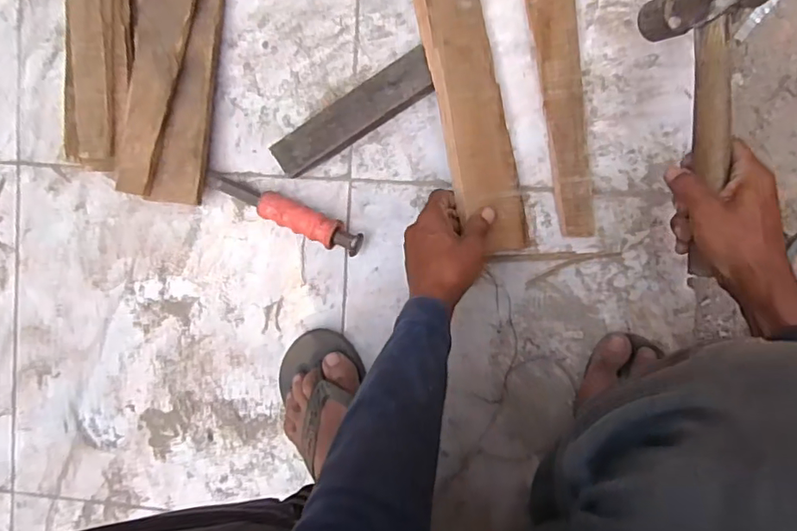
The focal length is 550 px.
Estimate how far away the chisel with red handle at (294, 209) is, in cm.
59.9
